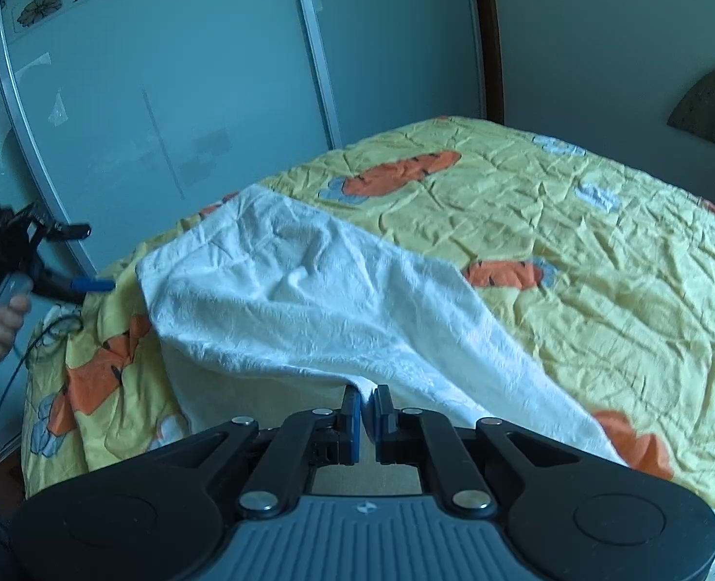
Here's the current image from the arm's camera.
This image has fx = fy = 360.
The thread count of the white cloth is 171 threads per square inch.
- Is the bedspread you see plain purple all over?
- No, the bedspread is yellow with orange and bluish patterned shapes on it.
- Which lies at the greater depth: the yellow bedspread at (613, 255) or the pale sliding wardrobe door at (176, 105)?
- the pale sliding wardrobe door
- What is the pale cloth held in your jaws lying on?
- The pale cloth is lying on the bed.
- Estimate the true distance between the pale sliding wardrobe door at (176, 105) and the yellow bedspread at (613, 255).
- approximately 80.5 centimeters
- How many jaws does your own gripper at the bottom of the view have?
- My gripper has two jaws.
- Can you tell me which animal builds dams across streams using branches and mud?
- Beavers build dams across streams using branches and mud.
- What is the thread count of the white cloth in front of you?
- The white cloth has a thread count of 171 threads per square inch.
